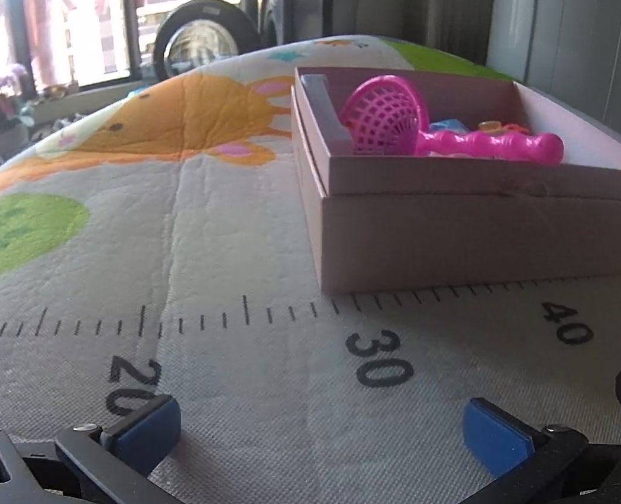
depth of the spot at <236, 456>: 137 mm.
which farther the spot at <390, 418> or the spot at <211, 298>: The spot at <211, 298>.
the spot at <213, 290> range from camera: 209 mm.
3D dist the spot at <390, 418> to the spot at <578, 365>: 94 mm.
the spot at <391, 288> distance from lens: 208 mm.
